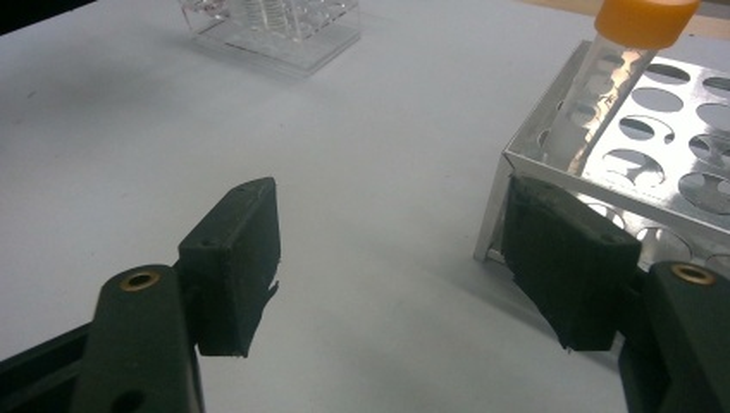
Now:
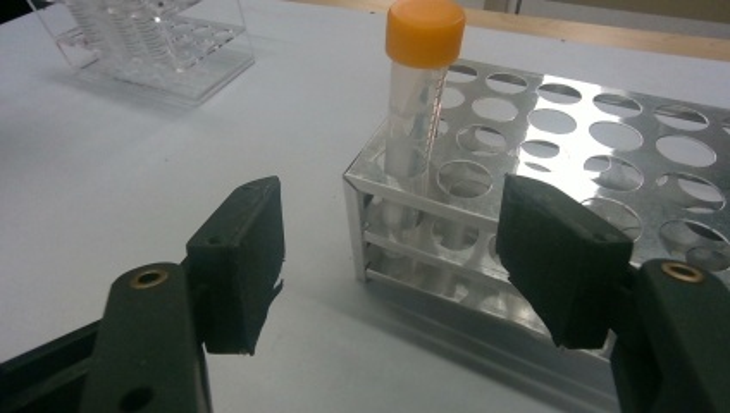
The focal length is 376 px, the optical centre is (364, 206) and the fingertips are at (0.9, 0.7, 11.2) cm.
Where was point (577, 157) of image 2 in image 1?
out of view
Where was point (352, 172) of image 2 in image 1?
[511, 150]
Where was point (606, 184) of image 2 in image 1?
out of view
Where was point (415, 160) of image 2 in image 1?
[581, 143]
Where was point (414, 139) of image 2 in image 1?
[586, 122]
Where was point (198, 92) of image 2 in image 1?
[309, 63]
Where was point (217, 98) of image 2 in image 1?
[326, 71]
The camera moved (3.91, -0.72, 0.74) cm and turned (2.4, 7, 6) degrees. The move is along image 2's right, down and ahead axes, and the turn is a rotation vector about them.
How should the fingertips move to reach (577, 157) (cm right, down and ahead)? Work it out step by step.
In image 1: out of view, so can't triangulate
Estimated depth ≈ 13.7 cm
Right of the camera = (x - centre x) * depth / focal length = (577 - 364) * 13.7 / 376 = 7.8 cm
Down from the camera = (y - centre y) * depth / focal length = (157 - 206) * 13.7 / 376 = -1.8 cm
Offset = (right, down, depth) - fingertips = (7.8, -1.8, 13.7) - (0.9, 0.7, 11.2) = (6.9, -2.5, 2.5) cm
Is that point where the fingertips would close? no
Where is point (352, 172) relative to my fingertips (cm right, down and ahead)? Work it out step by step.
In image 1: (511, 150)
Lens distortion: small
With the camera's turn undone = (511, 150) rotated by (-2.4, -7, -6) degrees = (454, 156)
Shift in x = 454 - 352 = 102 px
Pixels from centre = 454 - 364 = 90 px
Depth = (focal length * move right - pixels from centre * move ahead) / shift = (376 * 3.91 - 90 * 0.74) / 102 = (1470.16 - 66.6) / 102 = 1403.56 / 102 = 13.8 cm
Right of the camera = (x - centre x) * depth / focal length = (352 - 364) * 13.8 / 376 = -0.4 cm
Down from the camera = (y - centre y) * depth / focal length = (172 - 206) * 13.8 / 376 = -1.2 cm
Offset = (right, down, depth) - fingertips = (-0.4, -1.2, 13.8) - (0.9, 0.7, 11.2) = (-1.3, -1.9, 2.6) cm
Is that point where the fingertips would close? no
